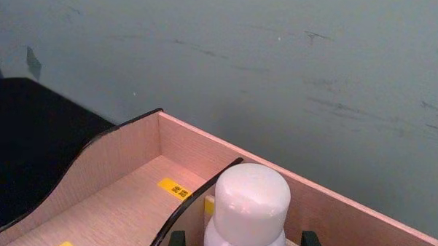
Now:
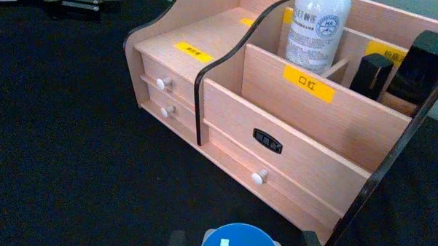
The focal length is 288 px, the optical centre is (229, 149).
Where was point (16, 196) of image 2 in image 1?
out of view
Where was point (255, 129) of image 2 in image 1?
out of view
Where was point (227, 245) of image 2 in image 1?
out of view
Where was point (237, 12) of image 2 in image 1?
[158, 167]
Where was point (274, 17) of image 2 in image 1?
[189, 214]
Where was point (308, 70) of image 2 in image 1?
out of view
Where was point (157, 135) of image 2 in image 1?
out of view
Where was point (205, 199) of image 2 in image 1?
out of view
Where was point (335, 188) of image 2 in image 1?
out of view
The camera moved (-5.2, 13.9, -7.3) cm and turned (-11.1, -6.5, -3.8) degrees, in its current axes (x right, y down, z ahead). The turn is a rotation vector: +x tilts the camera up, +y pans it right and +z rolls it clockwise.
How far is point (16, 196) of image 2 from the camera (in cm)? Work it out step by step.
In image 1: out of view, so can't triangulate
Estimated depth ≈ 27.1 cm
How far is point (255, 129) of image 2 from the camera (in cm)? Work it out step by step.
In image 1: out of view, so can't triangulate
Estimated depth ≈ 24.0 cm
